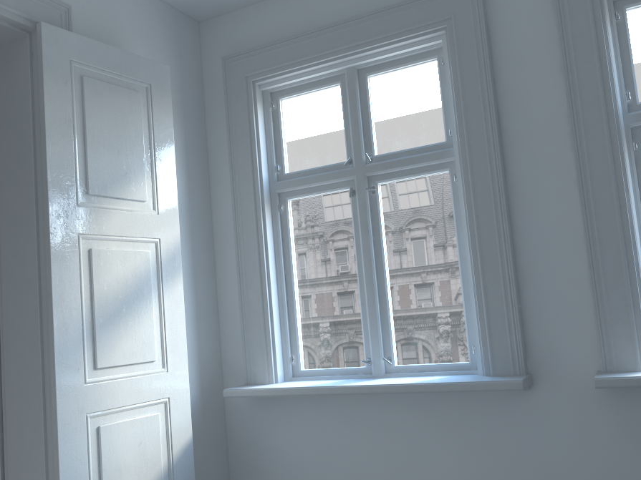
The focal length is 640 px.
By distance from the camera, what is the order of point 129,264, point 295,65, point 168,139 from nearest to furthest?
point 129,264 → point 168,139 → point 295,65

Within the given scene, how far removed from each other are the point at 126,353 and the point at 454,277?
1514 millimetres

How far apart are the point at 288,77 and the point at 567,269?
171 centimetres

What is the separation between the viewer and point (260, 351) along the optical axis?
3275 millimetres

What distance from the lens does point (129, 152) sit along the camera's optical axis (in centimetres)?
285

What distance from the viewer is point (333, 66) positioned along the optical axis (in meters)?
3.27

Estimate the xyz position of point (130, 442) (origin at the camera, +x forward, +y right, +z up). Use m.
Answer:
(2.64, -0.79, -0.84)

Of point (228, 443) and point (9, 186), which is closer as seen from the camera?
point (9, 186)

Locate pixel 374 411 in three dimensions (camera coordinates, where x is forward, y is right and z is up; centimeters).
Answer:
(304, 26, -83)

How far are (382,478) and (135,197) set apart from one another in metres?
1.74

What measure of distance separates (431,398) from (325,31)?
6.17 feet

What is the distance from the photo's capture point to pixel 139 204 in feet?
9.39

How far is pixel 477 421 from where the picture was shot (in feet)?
9.24

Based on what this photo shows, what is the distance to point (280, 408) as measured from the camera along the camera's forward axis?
327 centimetres

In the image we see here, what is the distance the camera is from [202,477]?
10.5 feet

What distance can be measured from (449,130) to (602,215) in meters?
0.81

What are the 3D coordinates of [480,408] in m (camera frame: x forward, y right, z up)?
(2.81, 0.72, -0.75)

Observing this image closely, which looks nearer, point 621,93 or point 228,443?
point 621,93

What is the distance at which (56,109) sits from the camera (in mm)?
2584

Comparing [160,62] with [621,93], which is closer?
[621,93]

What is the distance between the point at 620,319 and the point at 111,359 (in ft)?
6.80

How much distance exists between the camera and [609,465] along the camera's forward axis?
2.56m

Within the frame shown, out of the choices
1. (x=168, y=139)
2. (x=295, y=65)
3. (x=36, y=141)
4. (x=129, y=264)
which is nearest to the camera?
(x=36, y=141)
